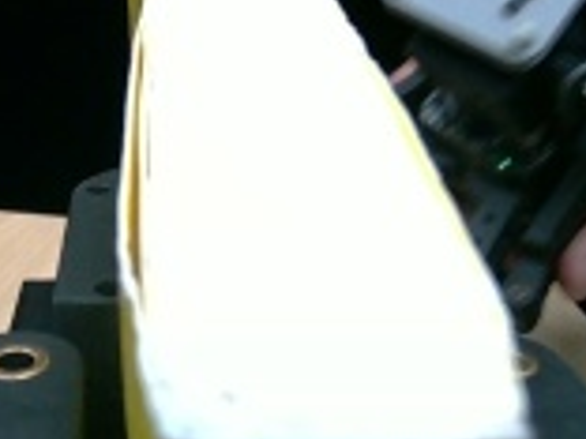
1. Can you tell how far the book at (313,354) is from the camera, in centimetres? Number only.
4.7
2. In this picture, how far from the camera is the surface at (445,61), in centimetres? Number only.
27.2
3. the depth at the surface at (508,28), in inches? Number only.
9.8
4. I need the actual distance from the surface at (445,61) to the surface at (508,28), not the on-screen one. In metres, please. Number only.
0.027
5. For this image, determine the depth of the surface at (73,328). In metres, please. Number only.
0.085
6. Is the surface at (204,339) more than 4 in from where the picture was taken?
no
